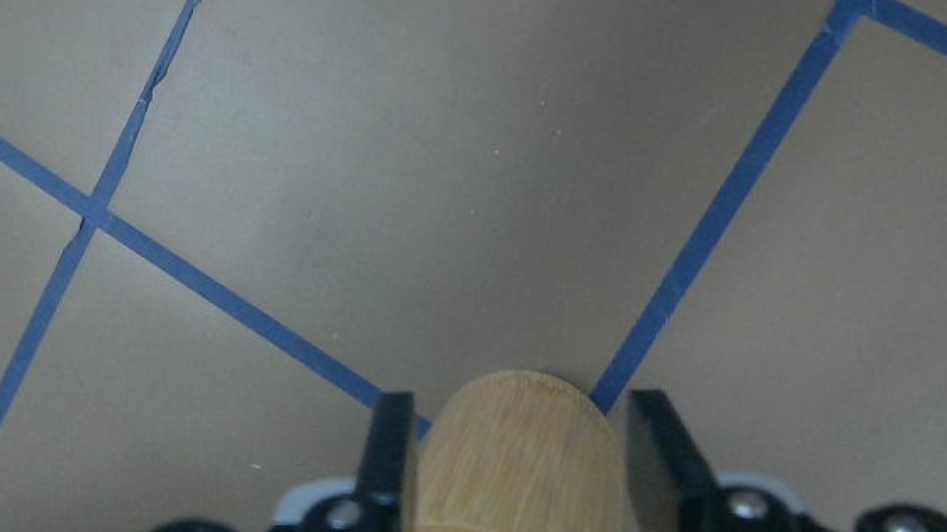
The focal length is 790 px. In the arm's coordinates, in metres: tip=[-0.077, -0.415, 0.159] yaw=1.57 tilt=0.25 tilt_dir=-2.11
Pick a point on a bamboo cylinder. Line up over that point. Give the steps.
Bamboo cylinder: at (519, 458)
Going straight down, the gripper lands at: (578, 298)
Gap right in the image: about -0.014 m
Gap up in the image: about -0.036 m
Image right, in the arm's axes = (cos(yaw), sin(yaw)) = (cos(1.57), sin(1.57)) = (0.001, 1.000)
Image up, in the arm's axes = (-sin(yaw), cos(yaw)) = (-1.000, 0.001)
Move = gap right * image right + gap up * image up = -0.014 * (0.001, 1.000) + (-0.036) * (-1.000, 0.001) = (0.036, -0.014) m
New position = tip + move = (-0.077, -0.415) + (0.036, -0.014) = (-0.041, -0.429) m
Length of the move = sqrt(0.036^2 + (-0.014)^2) = 0.039 m
Lined up already (within 0.02 m)? 0.039 >= 0.02, so no
